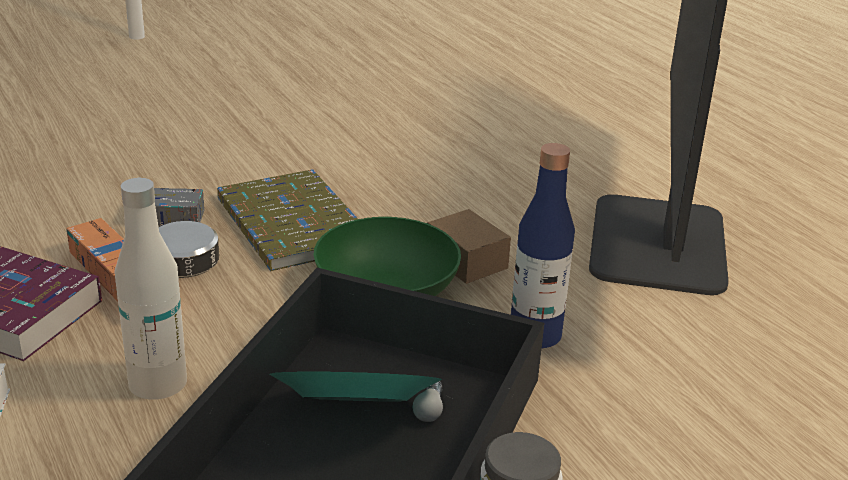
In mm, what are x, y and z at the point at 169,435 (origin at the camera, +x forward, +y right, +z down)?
(960, -223, 171)

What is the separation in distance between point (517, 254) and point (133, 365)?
41.7 centimetres

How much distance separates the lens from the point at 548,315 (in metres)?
1.199

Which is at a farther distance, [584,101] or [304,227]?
[584,101]

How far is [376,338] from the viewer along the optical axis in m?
1.212

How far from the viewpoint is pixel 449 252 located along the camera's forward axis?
4.326 feet

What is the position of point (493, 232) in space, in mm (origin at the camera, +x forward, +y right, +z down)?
(1346, 85, -9)

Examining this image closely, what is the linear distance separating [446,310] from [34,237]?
0.568 m

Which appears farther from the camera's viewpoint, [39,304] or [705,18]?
[39,304]

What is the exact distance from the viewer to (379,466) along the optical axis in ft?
3.416

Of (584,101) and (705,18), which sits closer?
(705,18)

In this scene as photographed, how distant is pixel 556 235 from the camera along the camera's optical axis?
1.150 meters

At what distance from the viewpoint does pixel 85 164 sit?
5.126ft

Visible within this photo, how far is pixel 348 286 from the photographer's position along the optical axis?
119.2 centimetres

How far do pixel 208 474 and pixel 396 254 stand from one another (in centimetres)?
42.4

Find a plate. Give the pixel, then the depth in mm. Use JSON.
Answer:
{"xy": [355, 385], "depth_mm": 1005}

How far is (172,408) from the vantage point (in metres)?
1.107

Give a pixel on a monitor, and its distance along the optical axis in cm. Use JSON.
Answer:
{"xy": [644, 221], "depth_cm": 146.1}

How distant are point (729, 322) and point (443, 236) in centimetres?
35.2
